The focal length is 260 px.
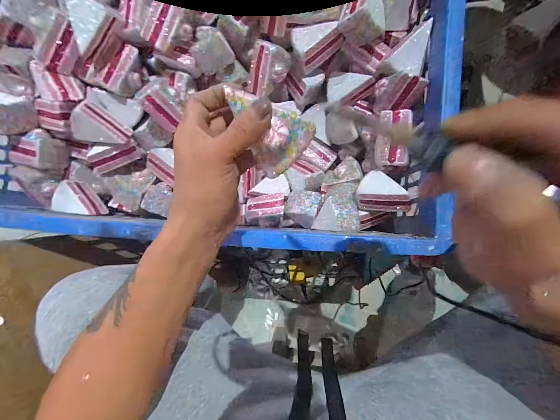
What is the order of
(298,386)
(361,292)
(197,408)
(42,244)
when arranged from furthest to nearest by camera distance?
1. (361,292)
2. (42,244)
3. (298,386)
4. (197,408)

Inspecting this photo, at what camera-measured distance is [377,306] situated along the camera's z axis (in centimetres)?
75.3

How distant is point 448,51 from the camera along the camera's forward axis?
1.198 feet

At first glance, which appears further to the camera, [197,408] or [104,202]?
[104,202]

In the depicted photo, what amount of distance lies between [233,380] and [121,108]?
21.09 inches

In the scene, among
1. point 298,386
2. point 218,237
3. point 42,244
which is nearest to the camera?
point 218,237

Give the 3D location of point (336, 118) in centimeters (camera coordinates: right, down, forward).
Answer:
(11.2, -18.3, 51.5)

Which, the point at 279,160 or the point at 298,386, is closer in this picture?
the point at 279,160

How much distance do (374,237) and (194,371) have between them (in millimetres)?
288

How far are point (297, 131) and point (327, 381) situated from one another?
38.7 cm

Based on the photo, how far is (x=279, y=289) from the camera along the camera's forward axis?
0.779 meters

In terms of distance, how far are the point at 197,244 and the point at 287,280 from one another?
590mm

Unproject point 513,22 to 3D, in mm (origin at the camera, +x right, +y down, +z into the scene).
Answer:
(640, -516, 706)

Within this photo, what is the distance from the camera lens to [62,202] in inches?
19.49

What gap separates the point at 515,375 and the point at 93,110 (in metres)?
0.722

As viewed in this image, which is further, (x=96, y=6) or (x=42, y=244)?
(x=42, y=244)

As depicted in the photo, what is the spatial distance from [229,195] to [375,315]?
0.694 meters

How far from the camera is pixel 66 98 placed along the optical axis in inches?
17.87

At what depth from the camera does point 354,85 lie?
473 mm

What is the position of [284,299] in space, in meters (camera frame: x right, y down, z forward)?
(0.015, 0.268, 0.774)

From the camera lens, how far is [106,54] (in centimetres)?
45.7

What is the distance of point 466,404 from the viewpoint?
0.959ft

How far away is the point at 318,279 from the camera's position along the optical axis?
765mm
